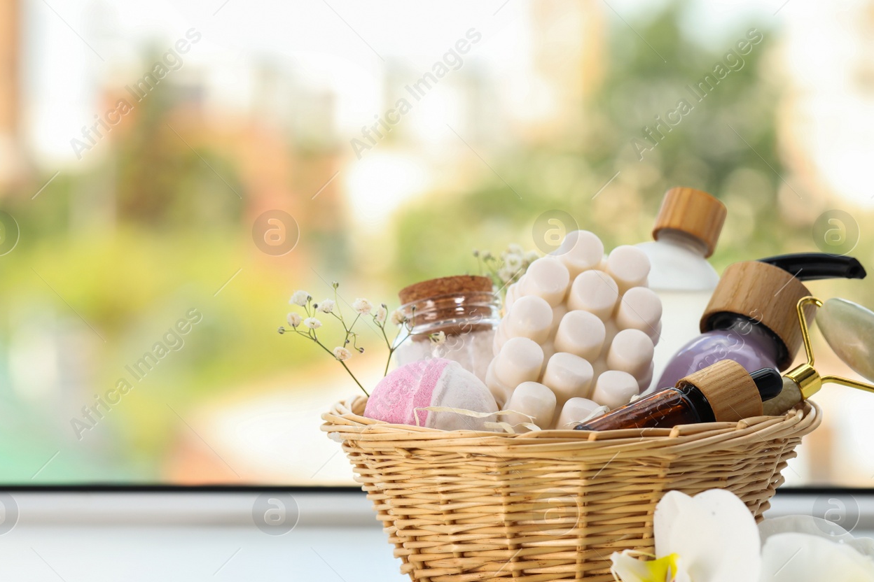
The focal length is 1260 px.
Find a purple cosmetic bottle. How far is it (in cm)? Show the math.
Location: (755, 315)
Opposite edges: (657, 386), (847, 257)
Size in pixels = √((847 - 657)² + (386 - 257)²) = 230 px
Real size ≈ 11.8 cm
Depth = focal length × real size / size in pixels = 1260 × 11.8 / 230 = 64.6 cm
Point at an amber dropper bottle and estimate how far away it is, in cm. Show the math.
Location: (697, 399)
Opposite edges: (576, 427), (780, 380)
Size in pixels = √((780 - 576)² + (427 - 380)²) = 209 px
Real size ≈ 9.6 cm
Depth = focal length × real size / size in pixels = 1260 × 9.6 / 209 = 57.9 cm
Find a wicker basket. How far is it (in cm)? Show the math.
Location: (540, 508)
Opposite edges: (386, 531), (819, 421)
Size in pixels = √((819 - 386)² + (531 - 421)²) = 447 px
Real size ≈ 20.6 cm
Depth = focal length × real size / size in pixels = 1260 × 20.6 / 447 = 58.1 cm
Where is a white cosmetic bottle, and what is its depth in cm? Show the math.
Location: (682, 265)
Opposite edges: (666, 386), (693, 189)
Size in pixels = √((693 - 666)² + (386 - 189)²) = 199 px
Real size ≈ 11.2 cm
Depth = focal length × real size / size in pixels = 1260 × 11.2 / 199 = 70.9 cm
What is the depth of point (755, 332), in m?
0.642
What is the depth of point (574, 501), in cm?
56.5
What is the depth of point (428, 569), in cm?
61.4
